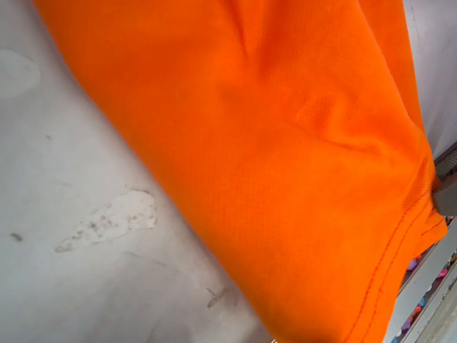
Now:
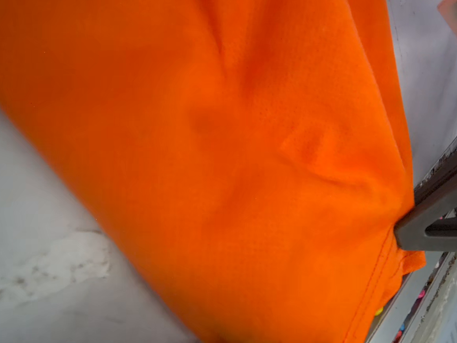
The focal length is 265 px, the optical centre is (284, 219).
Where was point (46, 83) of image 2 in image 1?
[110, 72]
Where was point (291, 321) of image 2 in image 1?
[303, 273]
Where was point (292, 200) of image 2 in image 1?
[303, 166]
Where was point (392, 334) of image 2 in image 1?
[410, 308]
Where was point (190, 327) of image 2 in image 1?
[219, 275]
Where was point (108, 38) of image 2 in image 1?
[153, 35]
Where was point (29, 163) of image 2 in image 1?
[98, 136]
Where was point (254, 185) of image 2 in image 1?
[269, 152]
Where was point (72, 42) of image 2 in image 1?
[128, 40]
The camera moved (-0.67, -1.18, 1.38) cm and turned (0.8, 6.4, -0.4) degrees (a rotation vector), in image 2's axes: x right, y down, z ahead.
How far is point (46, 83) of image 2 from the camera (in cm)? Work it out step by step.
In image 1: (110, 72)
Lens distortion: small, but non-square pixels can throw off triangulation
Depth: about 6.0 cm
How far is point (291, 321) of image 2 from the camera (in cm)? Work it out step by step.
In image 1: (303, 273)
Lens distortion: small, but non-square pixels can throw off triangulation
Depth: about 9.2 cm
